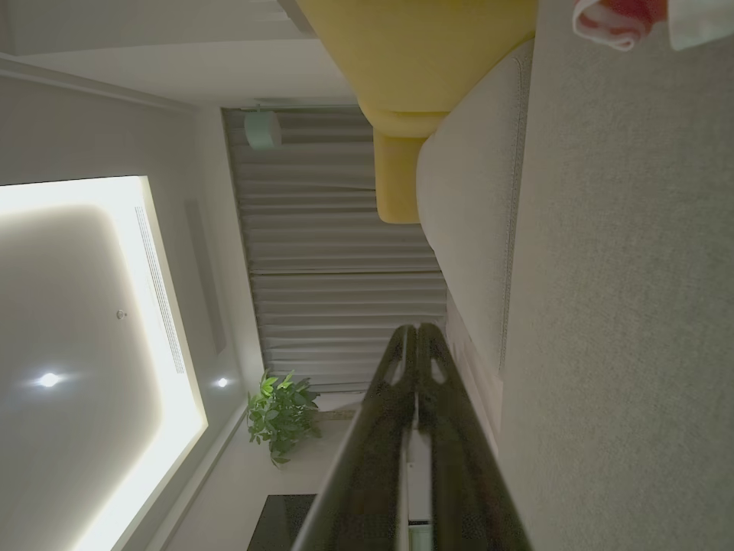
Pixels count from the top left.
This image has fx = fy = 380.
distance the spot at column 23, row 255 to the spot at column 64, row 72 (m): 1.01
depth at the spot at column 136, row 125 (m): 2.96
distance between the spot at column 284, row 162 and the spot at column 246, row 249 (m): 0.94
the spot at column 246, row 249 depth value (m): 3.99
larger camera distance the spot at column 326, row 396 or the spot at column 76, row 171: spot at column 326, row 396
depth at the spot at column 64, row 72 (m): 2.19
